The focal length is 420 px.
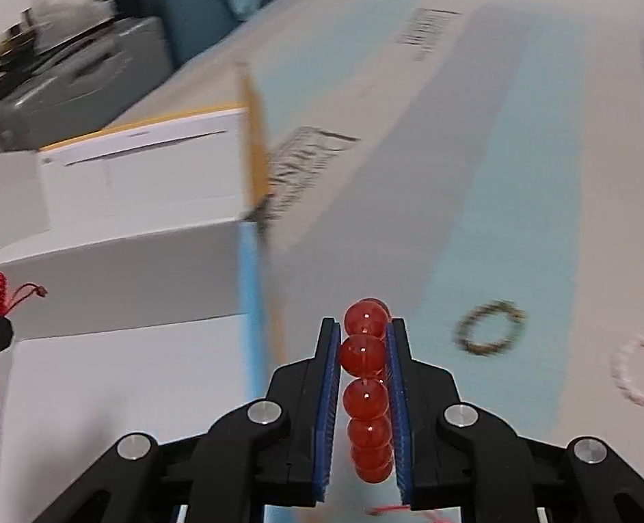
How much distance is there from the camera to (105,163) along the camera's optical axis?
51.6 cm

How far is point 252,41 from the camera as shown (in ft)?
2.951

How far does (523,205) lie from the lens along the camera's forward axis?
1.542 feet

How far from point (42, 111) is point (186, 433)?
71.6cm

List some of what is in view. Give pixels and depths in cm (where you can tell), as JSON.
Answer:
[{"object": "red bead bracelet", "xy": [366, 386]}, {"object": "box", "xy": [110, 263], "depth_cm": 33.4}]

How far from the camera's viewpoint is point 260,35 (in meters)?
0.912

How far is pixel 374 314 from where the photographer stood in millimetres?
125

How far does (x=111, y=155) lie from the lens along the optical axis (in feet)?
1.686

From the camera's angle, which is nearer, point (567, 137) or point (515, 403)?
point (515, 403)

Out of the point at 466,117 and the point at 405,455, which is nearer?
the point at 405,455

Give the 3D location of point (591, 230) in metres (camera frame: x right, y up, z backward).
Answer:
(0.319, 0.032, -0.428)

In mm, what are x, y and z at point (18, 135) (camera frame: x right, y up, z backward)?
(-624, 236, -663)

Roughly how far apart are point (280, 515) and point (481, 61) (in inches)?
33.24

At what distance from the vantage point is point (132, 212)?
536 millimetres

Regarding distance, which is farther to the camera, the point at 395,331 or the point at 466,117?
the point at 466,117

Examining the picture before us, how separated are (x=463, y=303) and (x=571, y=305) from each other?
11.3 centimetres

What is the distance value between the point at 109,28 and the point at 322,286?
2.858 feet

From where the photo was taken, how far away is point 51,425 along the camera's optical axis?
337 millimetres
